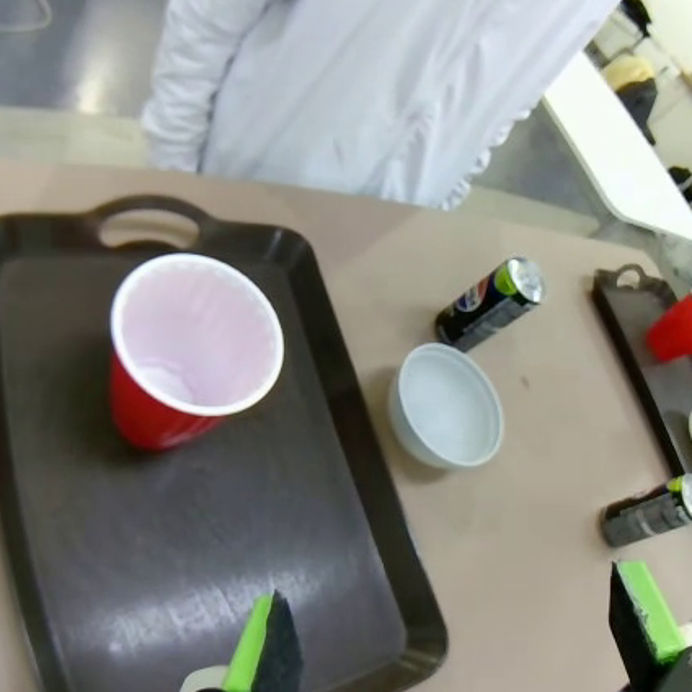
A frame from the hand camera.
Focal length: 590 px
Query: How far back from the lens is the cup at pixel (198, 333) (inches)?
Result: 14.5in
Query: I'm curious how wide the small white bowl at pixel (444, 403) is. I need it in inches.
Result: 4.3in
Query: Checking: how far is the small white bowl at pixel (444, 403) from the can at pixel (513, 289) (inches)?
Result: 4.8in
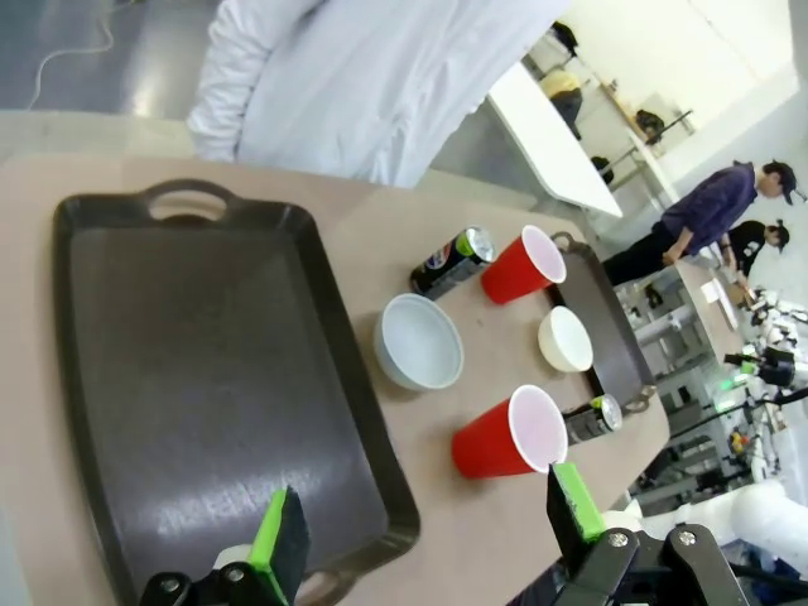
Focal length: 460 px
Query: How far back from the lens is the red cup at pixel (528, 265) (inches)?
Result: 25.3in
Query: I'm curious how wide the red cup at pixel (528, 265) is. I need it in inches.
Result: 3.1in
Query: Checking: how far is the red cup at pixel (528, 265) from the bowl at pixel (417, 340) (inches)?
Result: 8.4in
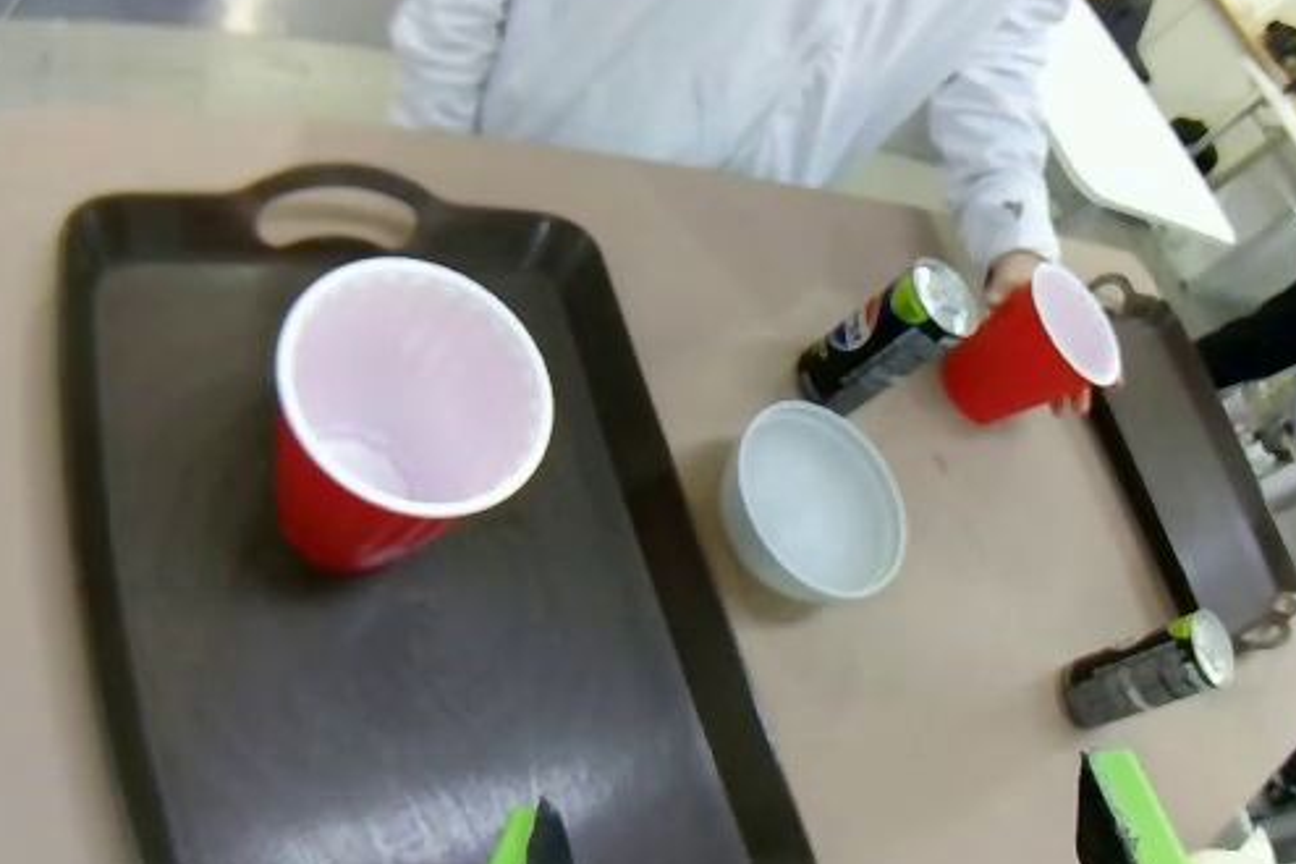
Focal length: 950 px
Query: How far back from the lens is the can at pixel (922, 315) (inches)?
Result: 20.7in
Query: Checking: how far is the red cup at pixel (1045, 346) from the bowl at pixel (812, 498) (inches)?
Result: 8.4in
